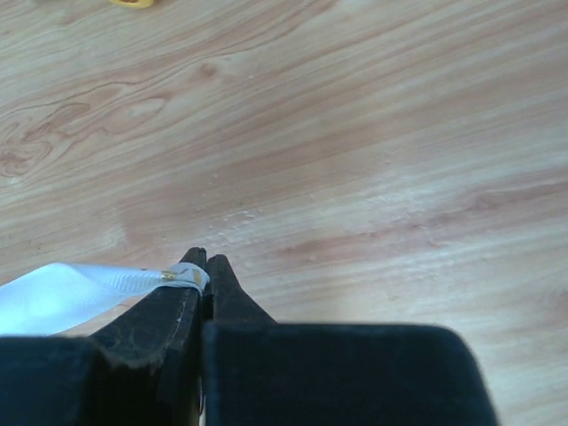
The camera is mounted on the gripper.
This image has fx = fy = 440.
[request] How far back from the lens is pixel <155, 34> (cm)? Round it. Write numbers in words.
[reply] twenty-five centimetres
[request] Depth comparison between pixel <558, 188> and pixel <38, 104>: which is farther?
[reply] pixel <38, 104>
[request] Could you estimate how far pixel <488, 276> is from the camera (cm)? Round it. Write numbers in words.
[reply] twenty-three centimetres
[request] Pixel <430, 294>: more than 20 centimetres from the lens or not?
[reply] yes
[request] What is the distance between pixel <38, 104> and pixel <478, 166>, measured point to point (cm)? Round it. Write numbers in words.
[reply] twenty-six centimetres
[request] Between pixel <488, 276> and pixel <369, 86>, what's the distance (cm)? Round it. Write numbers in words.
[reply] eleven centimetres
[request] Can you estimate how far pixel <155, 34> is from pixel <558, 188> (cm)? Round it. Write numbers in words.
[reply] twenty-two centimetres
[request] Give me the depth of pixel <369, 86>. Answer in cm. Round it. Write numbers in words.
[reply] twenty-three centimetres
